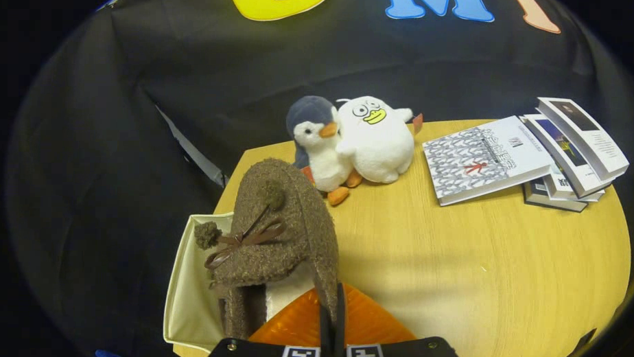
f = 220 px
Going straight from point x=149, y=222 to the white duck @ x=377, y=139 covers 83.6 centimetres.
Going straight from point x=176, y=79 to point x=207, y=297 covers 80.8 centimetres.
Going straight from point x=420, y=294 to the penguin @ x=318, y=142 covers 34.3 centimetres.
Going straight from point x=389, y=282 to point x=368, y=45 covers 66.5 centimetres.
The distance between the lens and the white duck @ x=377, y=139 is 39.5 centimetres.
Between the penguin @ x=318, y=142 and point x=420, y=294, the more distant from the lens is the penguin @ x=318, y=142.
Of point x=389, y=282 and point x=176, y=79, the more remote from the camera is point x=176, y=79.
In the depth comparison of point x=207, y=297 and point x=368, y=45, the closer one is point x=207, y=297.
